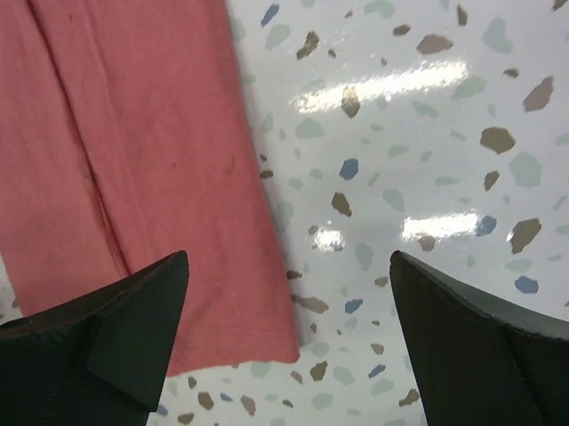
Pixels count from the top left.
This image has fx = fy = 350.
[INFO] fingertip approach offset of the red cloth at <129, 169>: 12.7 centimetres
[INFO] end effector lateral offset to the red cloth at <129, 169>: 12.9 centimetres to the left
